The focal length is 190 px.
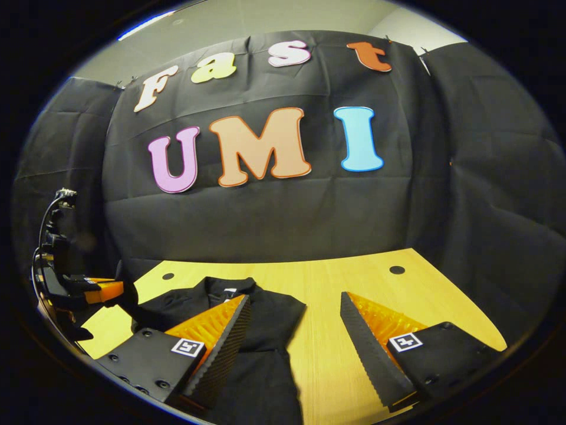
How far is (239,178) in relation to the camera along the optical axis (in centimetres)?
72.7

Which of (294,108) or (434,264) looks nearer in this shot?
(294,108)

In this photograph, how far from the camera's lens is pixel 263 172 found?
720 mm

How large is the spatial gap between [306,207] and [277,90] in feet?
1.843

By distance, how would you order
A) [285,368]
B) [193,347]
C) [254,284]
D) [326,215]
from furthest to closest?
1. [326,215]
2. [254,284]
3. [285,368]
4. [193,347]

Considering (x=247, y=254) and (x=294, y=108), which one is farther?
(x=247, y=254)

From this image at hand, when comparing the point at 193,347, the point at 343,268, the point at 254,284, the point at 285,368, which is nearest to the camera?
the point at 193,347

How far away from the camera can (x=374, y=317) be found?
94 millimetres

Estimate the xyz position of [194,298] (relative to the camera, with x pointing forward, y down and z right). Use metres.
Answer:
(0.490, 0.289, -0.272)

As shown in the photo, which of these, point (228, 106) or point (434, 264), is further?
point (434, 264)

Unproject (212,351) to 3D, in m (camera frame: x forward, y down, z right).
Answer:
(0.066, 0.075, -0.036)

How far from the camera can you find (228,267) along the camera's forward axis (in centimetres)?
72.3

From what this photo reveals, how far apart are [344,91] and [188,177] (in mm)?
758

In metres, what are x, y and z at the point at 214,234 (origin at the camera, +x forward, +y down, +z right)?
(0.778, 0.100, -0.289)

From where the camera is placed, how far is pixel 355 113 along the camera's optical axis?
0.645 meters

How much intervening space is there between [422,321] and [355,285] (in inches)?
9.62

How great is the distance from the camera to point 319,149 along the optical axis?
0.689 m

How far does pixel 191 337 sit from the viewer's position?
76mm

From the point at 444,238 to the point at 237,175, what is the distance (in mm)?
1041

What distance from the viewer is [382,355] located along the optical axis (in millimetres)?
55

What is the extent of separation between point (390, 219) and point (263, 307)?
62.2 centimetres

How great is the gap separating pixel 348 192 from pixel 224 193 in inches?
18.87

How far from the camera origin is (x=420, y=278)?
462 mm
